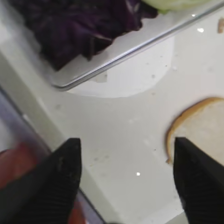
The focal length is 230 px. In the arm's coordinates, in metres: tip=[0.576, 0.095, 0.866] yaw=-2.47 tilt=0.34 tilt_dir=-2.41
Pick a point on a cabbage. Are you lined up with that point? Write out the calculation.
Cabbage: pixel (79, 27)
Where the gripper would land: (95, 104)
Error right in the image ≈ -0.011 m
Error up in the image ≈ 0.061 m
Image right, in the arm's axes = (cos(yaw), sin(yaw)) = (cos(-2.47), sin(-2.47)) = (-0.783, -0.622)
Image up, in the arm's axes = (-sin(yaw), cos(yaw)) = (0.622, -0.783)
Move = error right × image right + error up × image up = -0.011 × (-0.783, -0.622) + 0.061 × (0.622, -0.783) = (0.047, -0.041) m
New position = tip + move = (0.576, 0.095) + (0.047, -0.041) = (0.623, 0.054) m
Distance to move = √(0.047² + (-0.041)²) = 0.062 m
Lined up (within 0.02 m)? 0.062 ≥ 0.02, so no
